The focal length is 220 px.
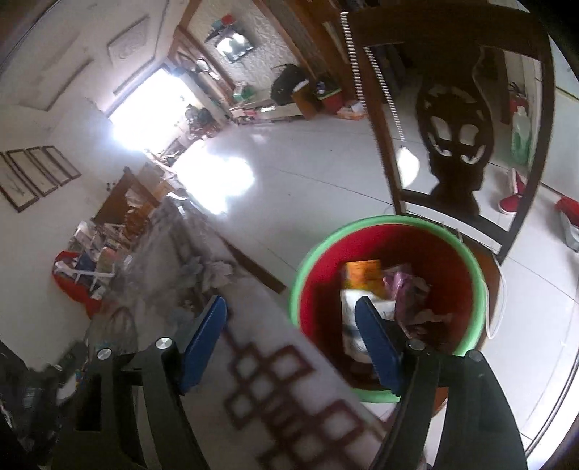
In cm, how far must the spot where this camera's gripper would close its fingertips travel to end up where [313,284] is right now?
20.0

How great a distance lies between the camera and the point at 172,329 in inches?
11.53

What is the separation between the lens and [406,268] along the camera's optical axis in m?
0.331

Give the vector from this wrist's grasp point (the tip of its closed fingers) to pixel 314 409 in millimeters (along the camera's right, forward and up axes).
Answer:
(19, 13, -97)

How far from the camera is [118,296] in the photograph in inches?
20.32

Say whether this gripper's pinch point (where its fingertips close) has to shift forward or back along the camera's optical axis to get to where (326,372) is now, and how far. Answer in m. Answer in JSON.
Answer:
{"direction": "forward", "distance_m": 0.047}

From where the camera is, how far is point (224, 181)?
8.049 feet

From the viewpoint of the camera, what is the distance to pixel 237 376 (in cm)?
19.6

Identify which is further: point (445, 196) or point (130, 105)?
point (130, 105)

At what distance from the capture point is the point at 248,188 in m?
2.044

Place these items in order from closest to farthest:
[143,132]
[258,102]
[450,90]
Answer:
1. [450,90]
2. [258,102]
3. [143,132]

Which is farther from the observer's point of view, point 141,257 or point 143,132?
point 143,132

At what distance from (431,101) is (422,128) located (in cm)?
7.1

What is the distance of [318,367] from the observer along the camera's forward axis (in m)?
0.181

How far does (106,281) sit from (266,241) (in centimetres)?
110.7

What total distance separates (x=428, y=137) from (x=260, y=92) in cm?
334.6

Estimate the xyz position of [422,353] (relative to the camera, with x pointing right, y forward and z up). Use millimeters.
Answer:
(48, 63, -40)

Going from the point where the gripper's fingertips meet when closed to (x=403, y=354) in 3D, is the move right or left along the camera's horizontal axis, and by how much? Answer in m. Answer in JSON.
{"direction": "right", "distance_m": 0.041}

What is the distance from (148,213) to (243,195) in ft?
3.326

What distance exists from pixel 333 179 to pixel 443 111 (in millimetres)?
1232

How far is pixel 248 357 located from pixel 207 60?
4.409 metres

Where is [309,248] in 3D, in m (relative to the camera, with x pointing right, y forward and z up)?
(0.113, 1.276, -0.023)

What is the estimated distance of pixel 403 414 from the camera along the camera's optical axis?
0.041 metres

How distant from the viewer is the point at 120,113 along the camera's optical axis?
3141 millimetres

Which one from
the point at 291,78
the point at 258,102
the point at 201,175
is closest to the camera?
the point at 291,78

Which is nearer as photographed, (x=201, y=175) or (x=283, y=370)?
(x=283, y=370)

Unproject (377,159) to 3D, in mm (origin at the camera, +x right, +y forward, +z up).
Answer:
(606, 1373, 580)
